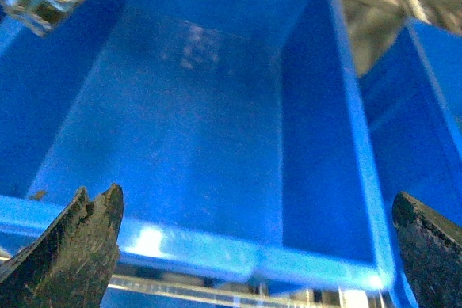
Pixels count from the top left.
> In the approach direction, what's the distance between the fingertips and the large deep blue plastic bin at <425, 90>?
About 13.1 inches
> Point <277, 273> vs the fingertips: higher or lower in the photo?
Lower
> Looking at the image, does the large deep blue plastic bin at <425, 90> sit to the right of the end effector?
Yes
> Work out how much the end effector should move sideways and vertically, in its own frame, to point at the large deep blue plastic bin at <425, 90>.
10.3 inches right, 4.1 inches down
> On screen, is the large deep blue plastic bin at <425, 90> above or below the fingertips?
Above
